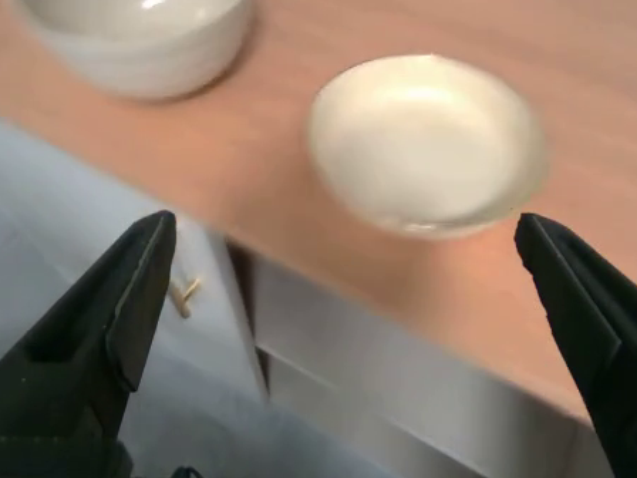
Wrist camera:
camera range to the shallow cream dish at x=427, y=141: 0.31 metres.
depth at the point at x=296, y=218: 0.28 metres.
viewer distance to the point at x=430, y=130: 0.32 metres.
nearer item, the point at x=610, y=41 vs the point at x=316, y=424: The point at x=610, y=41.
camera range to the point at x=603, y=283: 0.09 metres.
